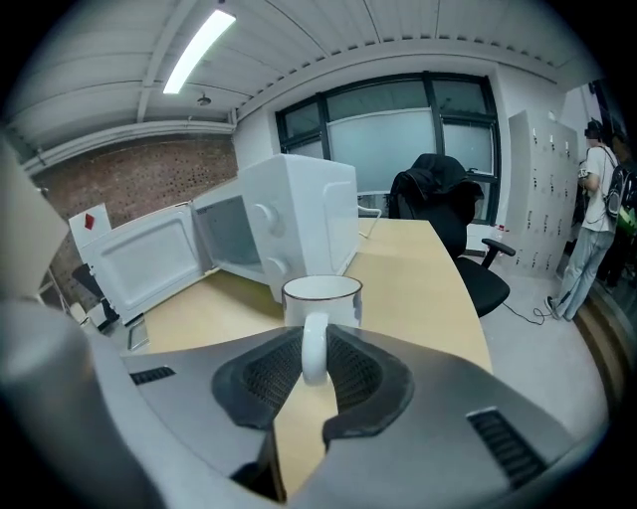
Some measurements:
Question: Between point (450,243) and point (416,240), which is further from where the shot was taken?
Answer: point (450,243)

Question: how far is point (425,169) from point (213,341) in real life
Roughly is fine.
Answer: 1.16 m

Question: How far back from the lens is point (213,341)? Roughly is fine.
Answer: 0.22 m

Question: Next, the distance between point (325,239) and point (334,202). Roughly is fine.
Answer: 0.08 m

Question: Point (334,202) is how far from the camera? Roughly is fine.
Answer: 0.27 m

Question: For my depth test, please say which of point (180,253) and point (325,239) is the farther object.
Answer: point (180,253)

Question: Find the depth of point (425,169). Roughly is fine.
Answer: 0.72 m

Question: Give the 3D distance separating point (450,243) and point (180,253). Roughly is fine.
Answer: 1.35 m

